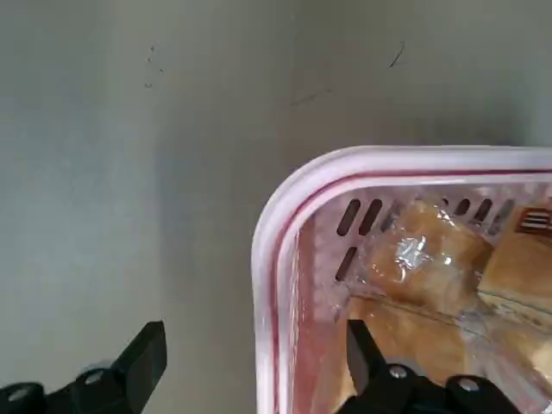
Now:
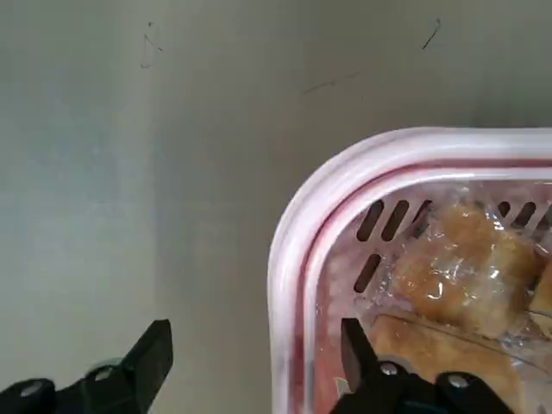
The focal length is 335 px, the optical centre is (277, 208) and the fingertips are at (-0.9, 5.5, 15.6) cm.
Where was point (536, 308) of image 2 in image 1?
[484, 288]
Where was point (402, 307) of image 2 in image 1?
[371, 290]
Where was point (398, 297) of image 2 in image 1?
[367, 282]
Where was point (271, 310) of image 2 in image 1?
[256, 294]
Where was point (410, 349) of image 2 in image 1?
[376, 325]
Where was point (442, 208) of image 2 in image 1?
[403, 206]
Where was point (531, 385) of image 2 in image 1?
[476, 350]
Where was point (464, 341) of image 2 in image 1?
[423, 317]
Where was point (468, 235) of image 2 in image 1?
[425, 229]
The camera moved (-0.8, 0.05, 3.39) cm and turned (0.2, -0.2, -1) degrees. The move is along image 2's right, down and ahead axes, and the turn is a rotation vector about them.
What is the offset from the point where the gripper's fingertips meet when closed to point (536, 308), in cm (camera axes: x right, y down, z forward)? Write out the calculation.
Match in image 1: (484, 288)
Lens distortion: small
Corrected for the turn = (484, 288) rotated by (-0.2, 0.2, 1) degrees = (484, 293)
Shift in x = 484 - 536 = -52 px
Pixels from centre = 484 - 277 = 207 px
Depth = (focal length · move right - pixels from centre · move ahead) / shift = (335 · (-0.8) - 207 · 3.39) / (-52) = (-268 - 701.73) / (-52) = -969.73 / (-52) = 18.6 cm
Right of the camera = (x - centre x) · depth / focal length = (536 - 277) · 18.6 / 335 = 14.4 cm
Down from the camera = (y - centre y) · depth / focal length = (308 - 208) · 18.6 / 335 = 5.6 cm
From the fingertips = (right, down, depth) - fingertips = (14.4, 5.6, 18.6) - (-0.9, 5.5, 15.6) = (15.3, 0.1, 3.0) cm
Between the fingers? no
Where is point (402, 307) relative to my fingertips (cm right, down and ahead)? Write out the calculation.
Match in image 1: (371, 290)
Lens distortion: small
Corrected for the turn = (371, 290) rotated by (-0.2, 0.2, 1) degrees = (371, 293)
Shift in x = 371 - 402 = -31 px
Pixels from centre = 371 - 277 = 94 px
Depth = (focal length · move right - pixels from centre · move ahead) / shift = (335 · (-0.8) - 94 · 3.39) / (-31) = (-268 - 318.66) / (-31) = -586.66 / (-31) = 18.9 cm
Right of the camera = (x - centre x) · depth / focal length = (402 - 277) · 18.9 / 335 = 7.1 cm
Down from the camera = (y - centre y) · depth / focal length = (307 - 208) · 18.9 / 335 = 5.6 cm
From the fingertips = (right, down, depth) - fingertips = (7.1, 5.6, 18.9) - (-0.9, 5.5, 15.6) = (8.0, 0.1, 3.3) cm
Between the fingers? no
